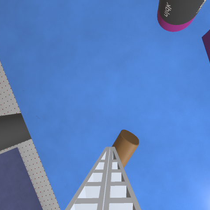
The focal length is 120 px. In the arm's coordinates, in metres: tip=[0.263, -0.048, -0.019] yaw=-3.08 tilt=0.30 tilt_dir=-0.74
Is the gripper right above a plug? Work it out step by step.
Plug: pixel (125, 145)
Where the gripper would land: (114, 143)
Offset right in the picture ~ 0.017 m
Offset up in the picture ~ 0.001 m
Picture right, in the arm's axes = (cos(yaw), sin(yaw)) = (cos(-3.08), sin(-3.08)) = (-0.998, -0.062)
Picture up, in the arm's axes = (-sin(yaw), cos(yaw)) = (0.062, -0.998)
Move = offset right * picture right + offset up * picture up = 0.017 * (-0.998, -0.062) + 0.001 * (0.062, -0.998) = (-0.017, -0.002) m
Goal = tip + move = (0.263, -0.048) + (-0.017, -0.002) = (0.246, -0.050) m
Distance to move = sqrt((-0.017)**2 + (-0.002)**2) = 0.017 m
Lined up (within 0.02 m)? 0.017 < 0.02, so yes
